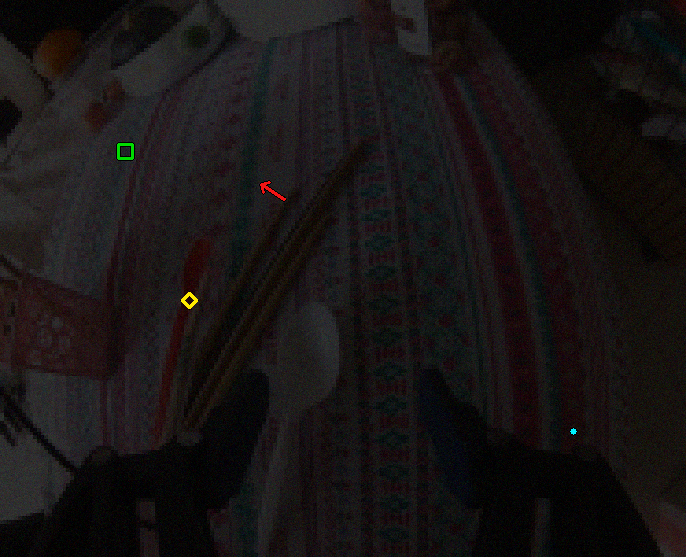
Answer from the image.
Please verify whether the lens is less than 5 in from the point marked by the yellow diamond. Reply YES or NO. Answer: NO
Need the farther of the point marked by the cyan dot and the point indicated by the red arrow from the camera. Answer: The point indicated by the red arrow
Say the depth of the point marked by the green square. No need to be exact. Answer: 11 in
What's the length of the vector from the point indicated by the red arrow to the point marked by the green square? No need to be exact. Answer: 9 in
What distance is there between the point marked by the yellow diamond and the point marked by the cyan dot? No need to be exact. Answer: 10 in
